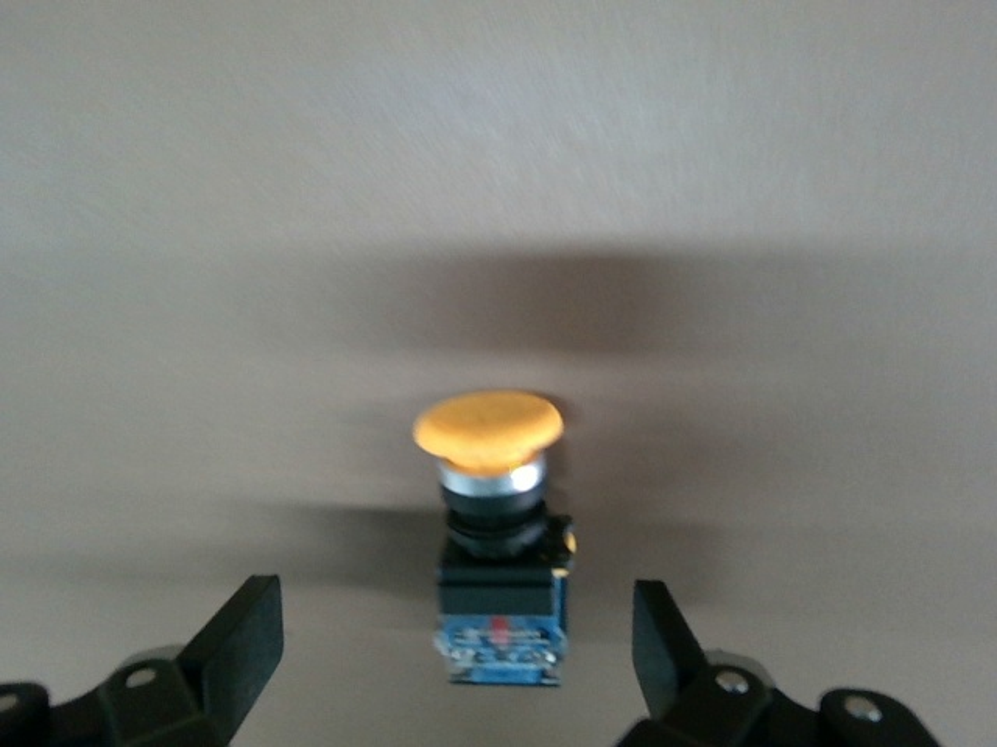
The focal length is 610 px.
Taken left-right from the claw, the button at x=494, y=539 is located 0.3 in right.
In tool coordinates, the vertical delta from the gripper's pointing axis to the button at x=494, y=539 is 0.6 in up.
